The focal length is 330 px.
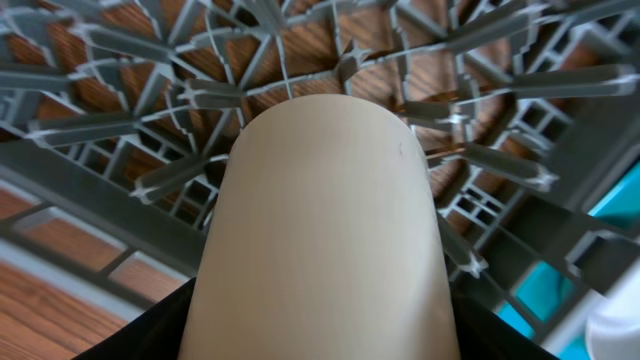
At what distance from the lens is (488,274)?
221 mm

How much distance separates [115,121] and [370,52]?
0.17 m

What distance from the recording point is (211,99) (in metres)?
0.16

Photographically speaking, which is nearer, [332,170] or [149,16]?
[332,170]

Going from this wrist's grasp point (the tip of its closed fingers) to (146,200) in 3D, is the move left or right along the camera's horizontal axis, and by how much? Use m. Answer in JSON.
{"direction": "left", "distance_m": 0.081}

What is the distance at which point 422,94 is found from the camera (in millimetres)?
227

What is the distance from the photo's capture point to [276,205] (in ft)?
0.25

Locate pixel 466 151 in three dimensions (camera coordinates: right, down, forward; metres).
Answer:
(0.098, -0.020, 0.216)

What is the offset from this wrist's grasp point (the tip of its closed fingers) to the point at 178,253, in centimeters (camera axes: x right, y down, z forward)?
(-9.0, 1.3, 11.2)

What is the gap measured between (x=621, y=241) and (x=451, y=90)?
5.03 inches

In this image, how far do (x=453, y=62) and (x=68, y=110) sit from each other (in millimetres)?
269

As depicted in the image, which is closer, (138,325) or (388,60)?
(138,325)

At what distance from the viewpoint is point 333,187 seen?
0.251ft

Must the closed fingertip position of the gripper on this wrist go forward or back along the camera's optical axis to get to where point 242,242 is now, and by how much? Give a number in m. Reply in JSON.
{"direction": "back", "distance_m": 0.022}

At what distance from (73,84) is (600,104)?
0.35 m

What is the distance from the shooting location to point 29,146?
8.33 inches

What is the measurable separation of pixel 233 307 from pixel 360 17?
206mm

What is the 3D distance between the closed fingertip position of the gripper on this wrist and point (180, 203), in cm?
17.0

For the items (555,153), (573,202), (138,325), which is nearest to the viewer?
(138,325)

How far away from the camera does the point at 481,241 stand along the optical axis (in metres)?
0.23

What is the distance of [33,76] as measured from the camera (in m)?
0.19

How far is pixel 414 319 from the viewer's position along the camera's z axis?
2.61 inches

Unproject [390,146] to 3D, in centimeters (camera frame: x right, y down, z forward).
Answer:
(1.9, -1.0, 9.0)

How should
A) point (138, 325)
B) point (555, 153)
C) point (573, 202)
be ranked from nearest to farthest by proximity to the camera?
1. point (138, 325)
2. point (573, 202)
3. point (555, 153)

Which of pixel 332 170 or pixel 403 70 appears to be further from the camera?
pixel 403 70

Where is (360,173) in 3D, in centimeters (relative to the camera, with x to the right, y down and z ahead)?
(1.0, -0.2, 8.0)

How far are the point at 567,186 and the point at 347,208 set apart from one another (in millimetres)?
190
